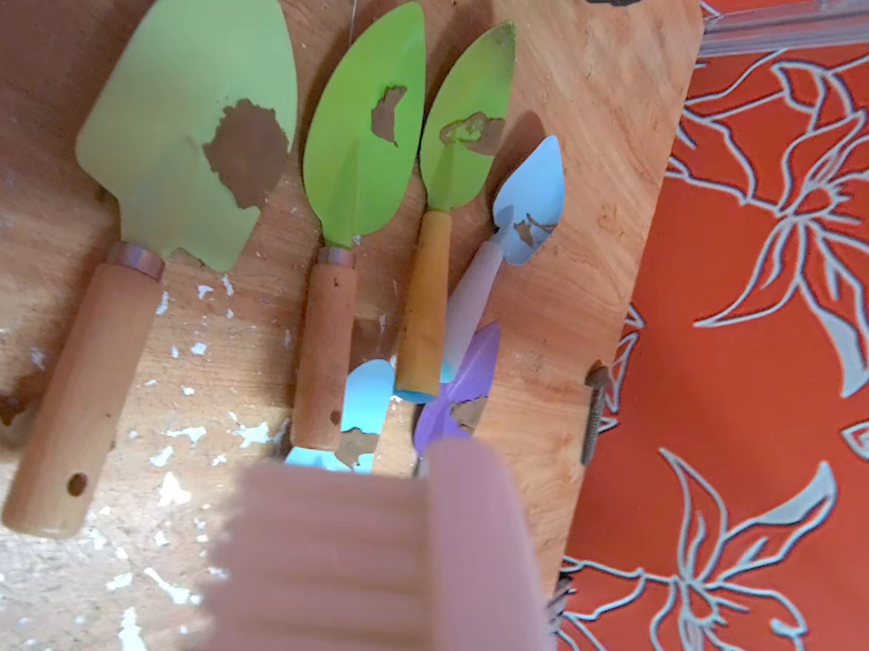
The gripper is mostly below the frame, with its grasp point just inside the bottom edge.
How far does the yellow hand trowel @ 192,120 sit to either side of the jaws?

left: 64 millimeters

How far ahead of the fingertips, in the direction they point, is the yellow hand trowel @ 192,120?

around 143 millimeters

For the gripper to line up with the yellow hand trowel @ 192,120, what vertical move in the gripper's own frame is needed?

up: 73 millimeters

